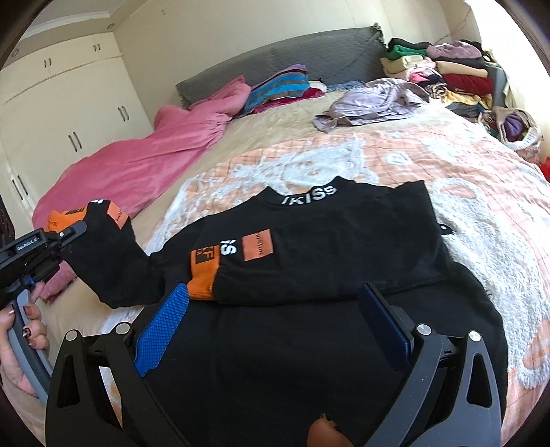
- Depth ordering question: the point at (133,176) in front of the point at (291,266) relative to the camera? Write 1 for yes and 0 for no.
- 0
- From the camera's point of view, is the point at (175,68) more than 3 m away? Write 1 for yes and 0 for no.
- 0
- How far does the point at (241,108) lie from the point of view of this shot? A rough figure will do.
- around 1.54 m
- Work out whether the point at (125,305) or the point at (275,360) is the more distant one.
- the point at (125,305)
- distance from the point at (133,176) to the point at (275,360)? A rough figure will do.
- around 0.75 m
